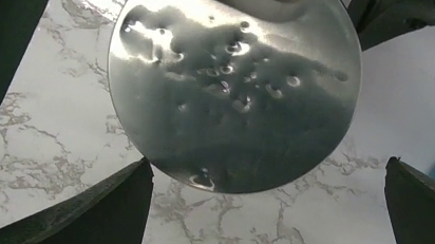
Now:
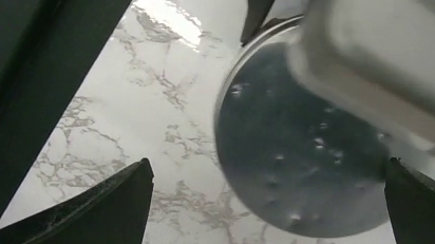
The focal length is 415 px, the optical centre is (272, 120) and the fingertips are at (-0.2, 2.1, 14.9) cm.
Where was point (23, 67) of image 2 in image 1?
out of view
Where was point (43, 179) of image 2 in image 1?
out of view
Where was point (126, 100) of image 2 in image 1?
[60, 93]
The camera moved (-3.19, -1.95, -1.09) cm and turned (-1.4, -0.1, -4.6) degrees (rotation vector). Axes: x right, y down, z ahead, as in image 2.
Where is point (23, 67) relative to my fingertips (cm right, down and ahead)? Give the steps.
Same point in image 1: out of view, so can't triangulate
Depth ≈ 24.9 cm
Right of the camera ≈ -15.1 cm
Down from the camera ≈ -3.2 cm
From the fingertips = (right, down, depth) − fingertips = (-15.1, -3.2, 24.9) − (-0.2, 2.1, 14.9) = (-14.9, -5.3, 10.0) cm
Between the fingers? no
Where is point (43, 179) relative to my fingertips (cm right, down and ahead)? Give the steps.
Same point in image 1: out of view, so can't triangulate
Depth ≈ 26.0 cm
Right of the camera ≈ -14.5 cm
Down from the camera ≈ 3.7 cm
From the fingertips = (right, down, depth) − fingertips = (-14.5, 3.7, 26.0) − (-0.2, 2.1, 14.9) = (-14.3, 1.6, 11.1) cm
Between the fingers? no
